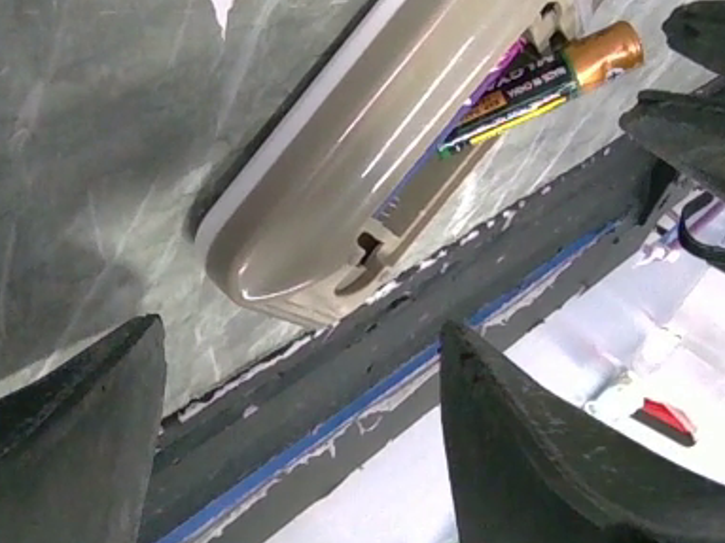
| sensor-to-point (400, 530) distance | 52.0 cm |
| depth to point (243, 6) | 12.2 cm |
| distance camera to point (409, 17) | 13.7 cm |
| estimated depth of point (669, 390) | 88.6 cm |
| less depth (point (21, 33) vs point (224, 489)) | Point (21, 33) |
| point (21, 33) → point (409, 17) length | 6.5 cm |
